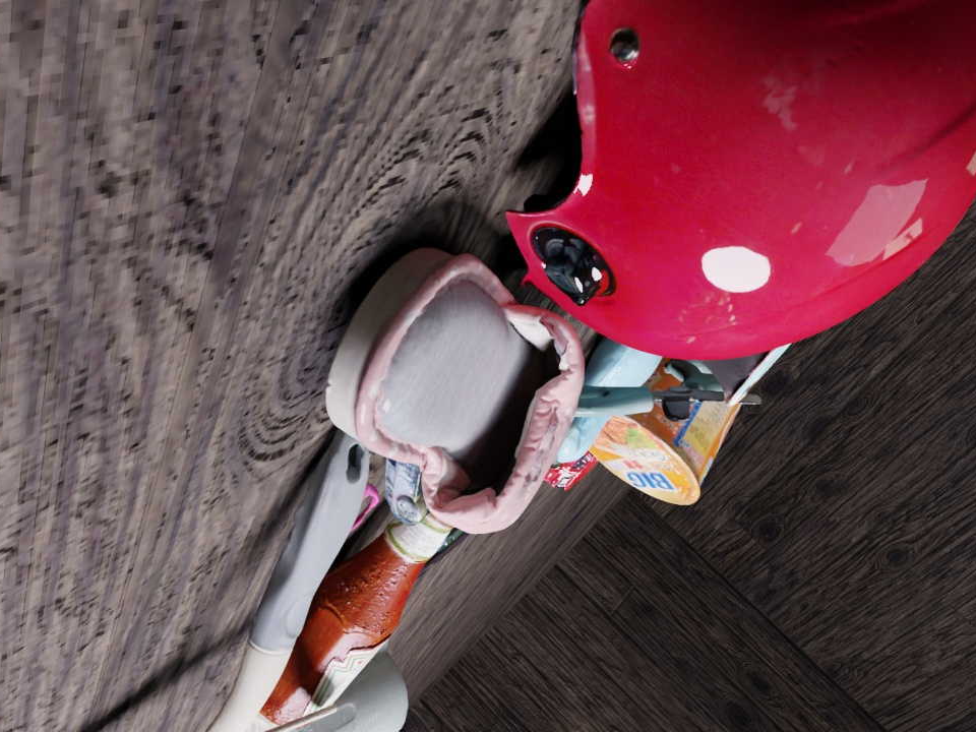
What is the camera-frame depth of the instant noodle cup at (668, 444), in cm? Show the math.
Edge pixels: (677, 376), (622, 481)
True span across the view ~ 11.4 cm
Span in the image = sqrt((677 - 622)**2 + (481 - 376)**2) = 119 px
Focal length ~ 930 px
Depth = focal length * true span / span in the image = 930 * 11.4 / 119 = 89.1 cm
